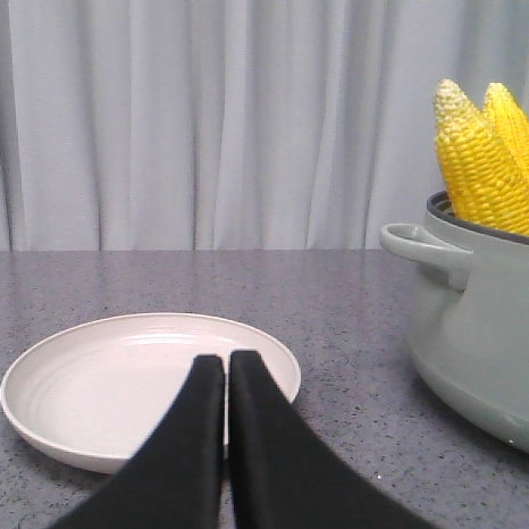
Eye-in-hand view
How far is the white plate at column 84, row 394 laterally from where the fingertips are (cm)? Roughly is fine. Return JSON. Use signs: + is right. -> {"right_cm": -9}
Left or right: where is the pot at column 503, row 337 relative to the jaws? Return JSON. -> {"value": "right"}
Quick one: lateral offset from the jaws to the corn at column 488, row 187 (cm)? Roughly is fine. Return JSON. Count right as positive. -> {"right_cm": 17}
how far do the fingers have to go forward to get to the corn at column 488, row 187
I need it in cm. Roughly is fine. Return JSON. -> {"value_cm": 23}
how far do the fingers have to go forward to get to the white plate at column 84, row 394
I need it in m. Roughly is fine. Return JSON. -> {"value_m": 0.22}
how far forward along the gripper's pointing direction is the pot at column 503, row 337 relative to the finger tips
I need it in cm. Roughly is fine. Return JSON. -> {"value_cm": 17}
